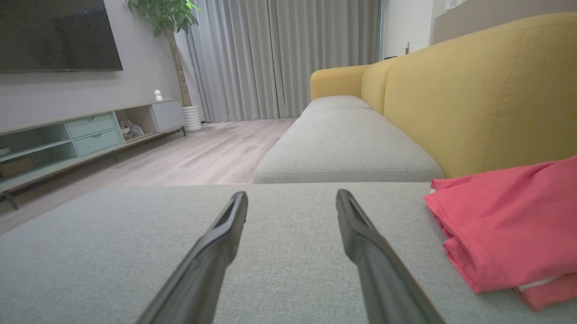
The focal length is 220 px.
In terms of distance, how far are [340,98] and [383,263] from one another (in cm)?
234.0

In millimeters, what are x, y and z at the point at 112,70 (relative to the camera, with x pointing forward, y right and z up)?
(2226, -1831, 1136)

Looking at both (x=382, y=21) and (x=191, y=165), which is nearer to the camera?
(x=191, y=165)

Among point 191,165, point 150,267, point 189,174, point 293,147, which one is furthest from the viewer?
point 191,165

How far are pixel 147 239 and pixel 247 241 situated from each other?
15.4 centimetres

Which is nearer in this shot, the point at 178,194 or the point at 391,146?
the point at 178,194

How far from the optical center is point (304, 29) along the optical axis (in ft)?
10.277

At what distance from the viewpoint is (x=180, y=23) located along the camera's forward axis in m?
2.703

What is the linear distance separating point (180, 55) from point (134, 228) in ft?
12.329

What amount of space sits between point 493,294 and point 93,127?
99.24 inches

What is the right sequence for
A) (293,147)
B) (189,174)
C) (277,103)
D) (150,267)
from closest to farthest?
(150,267) < (293,147) < (189,174) < (277,103)

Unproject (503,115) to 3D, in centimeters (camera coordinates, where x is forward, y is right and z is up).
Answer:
(44.8, 45.0, 13.6)

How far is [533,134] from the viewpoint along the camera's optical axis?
43.7 cm

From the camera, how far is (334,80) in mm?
2570

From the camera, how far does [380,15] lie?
2.907m

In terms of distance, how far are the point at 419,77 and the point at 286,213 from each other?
0.839 m

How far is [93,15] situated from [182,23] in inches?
37.78

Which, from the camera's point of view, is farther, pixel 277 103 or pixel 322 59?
pixel 277 103

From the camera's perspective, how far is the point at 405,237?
274mm

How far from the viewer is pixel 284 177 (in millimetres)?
639

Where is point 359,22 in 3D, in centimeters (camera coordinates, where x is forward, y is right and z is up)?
(298.0, 95.7, 215.8)

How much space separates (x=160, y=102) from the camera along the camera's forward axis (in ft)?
8.333

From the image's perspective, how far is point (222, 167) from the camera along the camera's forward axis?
1704 millimetres
